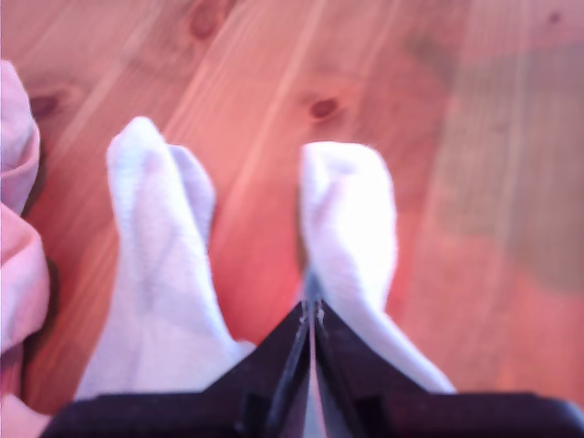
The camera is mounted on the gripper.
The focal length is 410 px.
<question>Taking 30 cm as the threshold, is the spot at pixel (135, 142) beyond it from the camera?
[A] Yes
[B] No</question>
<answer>B</answer>
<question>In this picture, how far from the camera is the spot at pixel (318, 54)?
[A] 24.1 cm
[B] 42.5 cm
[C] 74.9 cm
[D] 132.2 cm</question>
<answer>A</answer>
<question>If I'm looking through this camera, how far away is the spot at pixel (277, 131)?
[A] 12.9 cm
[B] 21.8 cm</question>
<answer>B</answer>
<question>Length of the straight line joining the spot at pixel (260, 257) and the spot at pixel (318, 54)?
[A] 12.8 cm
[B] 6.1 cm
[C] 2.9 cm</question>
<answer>A</answer>
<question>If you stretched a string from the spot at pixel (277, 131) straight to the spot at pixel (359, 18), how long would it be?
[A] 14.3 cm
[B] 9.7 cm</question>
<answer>B</answer>
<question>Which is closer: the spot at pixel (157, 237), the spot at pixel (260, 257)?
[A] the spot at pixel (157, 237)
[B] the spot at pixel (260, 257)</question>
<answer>A</answer>
